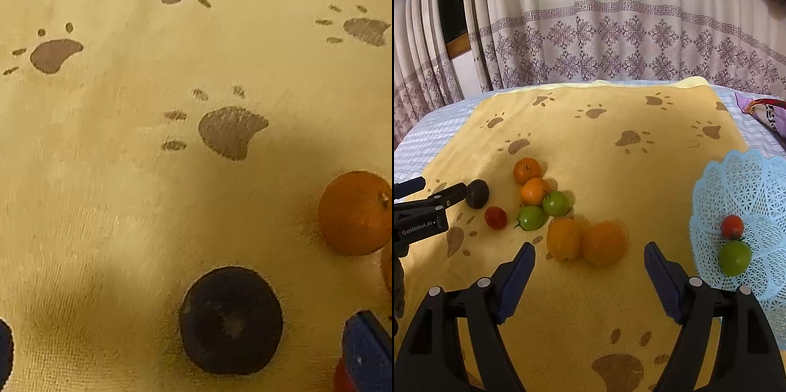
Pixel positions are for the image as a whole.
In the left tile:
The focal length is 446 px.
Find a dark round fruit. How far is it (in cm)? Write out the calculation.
Location: (231, 319)
Edge pixels: (178, 321), (283, 321)
Size in the image = 283 - 178 = 105 px
Real size ~ 3.9 cm
Distance from the camera = focal length * real size / size in the image = 446 * 3.9 / 105 = 16.6 cm
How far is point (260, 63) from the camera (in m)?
0.28
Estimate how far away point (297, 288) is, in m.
0.18
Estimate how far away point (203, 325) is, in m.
0.15
